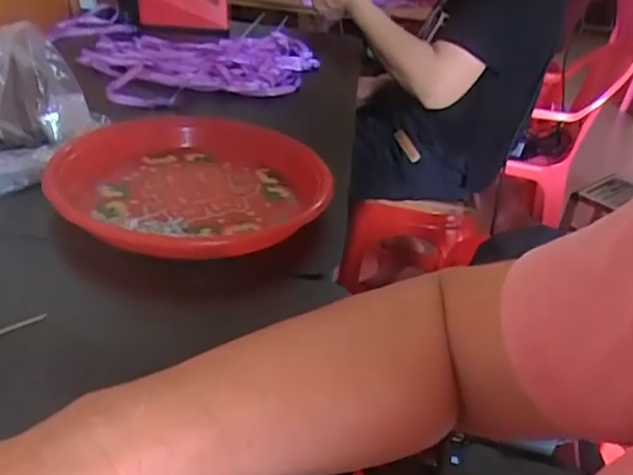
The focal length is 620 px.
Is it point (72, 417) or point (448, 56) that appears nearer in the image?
point (72, 417)

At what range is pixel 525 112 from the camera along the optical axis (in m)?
1.217

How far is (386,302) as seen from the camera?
13.43 inches

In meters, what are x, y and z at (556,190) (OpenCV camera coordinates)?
(0.764, -0.150, 1.962)

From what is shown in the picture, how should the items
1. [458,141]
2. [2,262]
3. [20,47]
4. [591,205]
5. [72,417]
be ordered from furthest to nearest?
[591,205], [458,141], [20,47], [2,262], [72,417]

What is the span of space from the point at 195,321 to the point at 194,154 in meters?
0.185

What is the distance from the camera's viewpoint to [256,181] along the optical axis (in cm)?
57.5

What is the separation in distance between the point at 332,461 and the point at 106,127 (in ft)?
1.330

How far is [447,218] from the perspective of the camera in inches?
50.66

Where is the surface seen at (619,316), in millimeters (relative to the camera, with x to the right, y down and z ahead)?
(123, 32, 251)

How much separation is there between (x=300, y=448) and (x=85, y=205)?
0.309 m

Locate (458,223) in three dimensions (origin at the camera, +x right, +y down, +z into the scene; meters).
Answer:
(0.297, -0.030, 1.292)

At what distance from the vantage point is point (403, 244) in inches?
62.70

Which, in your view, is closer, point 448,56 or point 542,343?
point 542,343

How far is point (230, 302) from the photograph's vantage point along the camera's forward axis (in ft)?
1.567

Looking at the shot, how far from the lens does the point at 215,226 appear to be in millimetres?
504

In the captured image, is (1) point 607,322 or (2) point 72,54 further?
(2) point 72,54

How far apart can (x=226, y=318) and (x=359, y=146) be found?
2.275 feet

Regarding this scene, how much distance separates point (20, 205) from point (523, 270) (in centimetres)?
38.5

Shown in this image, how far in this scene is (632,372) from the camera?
0.249 meters

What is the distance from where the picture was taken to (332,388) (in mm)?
292

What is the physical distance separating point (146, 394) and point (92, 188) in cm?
31.2

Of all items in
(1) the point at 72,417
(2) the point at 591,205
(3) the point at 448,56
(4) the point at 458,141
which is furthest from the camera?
(2) the point at 591,205
